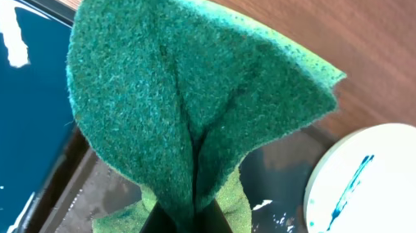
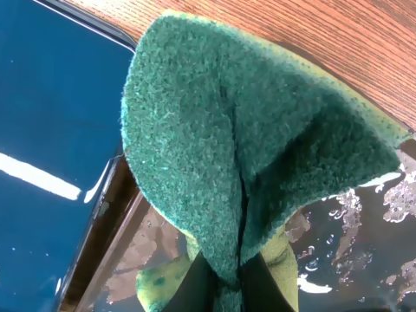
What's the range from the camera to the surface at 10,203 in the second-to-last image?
~9.0 inches.

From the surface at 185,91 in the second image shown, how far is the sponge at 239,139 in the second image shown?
~0.9 inches.

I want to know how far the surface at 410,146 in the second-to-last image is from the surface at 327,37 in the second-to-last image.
~6.8 inches.

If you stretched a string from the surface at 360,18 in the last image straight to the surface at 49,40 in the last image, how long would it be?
~7.6 inches.

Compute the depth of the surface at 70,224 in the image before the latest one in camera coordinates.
~9.8 inches.

